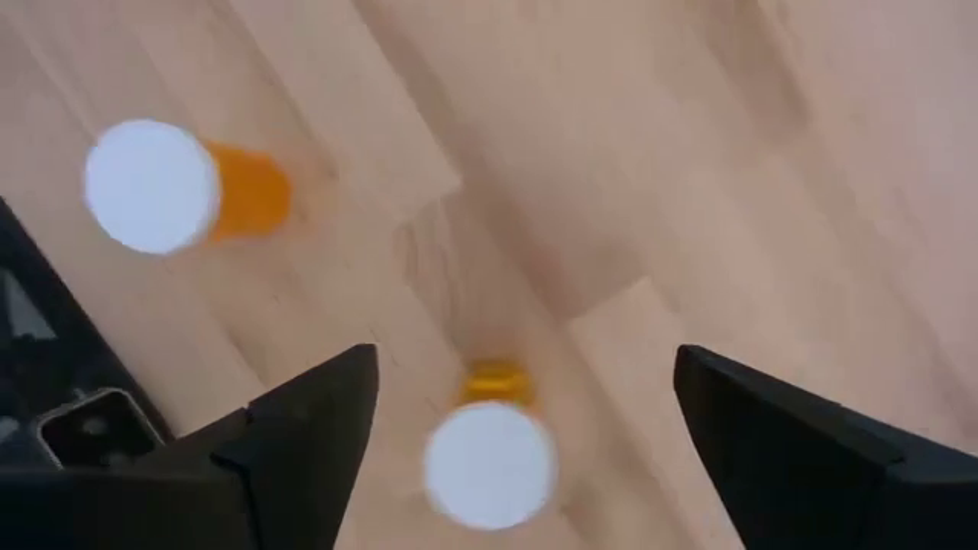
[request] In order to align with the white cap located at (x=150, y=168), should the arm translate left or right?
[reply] Left.
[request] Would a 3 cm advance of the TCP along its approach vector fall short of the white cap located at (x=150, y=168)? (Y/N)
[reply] Y.
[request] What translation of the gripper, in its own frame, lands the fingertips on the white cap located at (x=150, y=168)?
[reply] 12.4 cm left, 3.3 cm up and 7.1 cm forward.
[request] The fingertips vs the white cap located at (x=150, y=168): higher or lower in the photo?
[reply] Lower.
